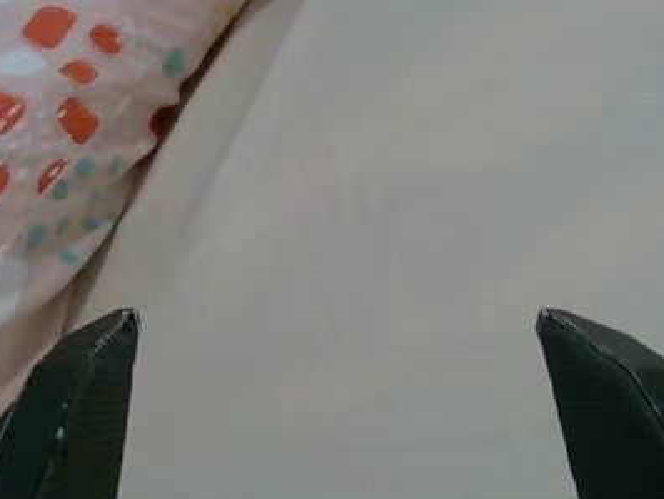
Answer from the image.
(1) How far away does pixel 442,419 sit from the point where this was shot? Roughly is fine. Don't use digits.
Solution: Twenty-three centimetres
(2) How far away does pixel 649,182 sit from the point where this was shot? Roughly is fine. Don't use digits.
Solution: Twenty-nine centimetres
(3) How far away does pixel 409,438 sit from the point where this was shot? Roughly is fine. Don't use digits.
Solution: Twenty-three centimetres
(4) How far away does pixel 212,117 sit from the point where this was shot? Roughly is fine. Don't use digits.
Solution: Forty-nine centimetres
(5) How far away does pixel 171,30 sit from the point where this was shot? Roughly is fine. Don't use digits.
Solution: Forty-seven centimetres
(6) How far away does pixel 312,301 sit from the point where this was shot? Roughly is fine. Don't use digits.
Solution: Thirty centimetres
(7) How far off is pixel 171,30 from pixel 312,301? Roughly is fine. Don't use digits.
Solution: Twenty-seven centimetres
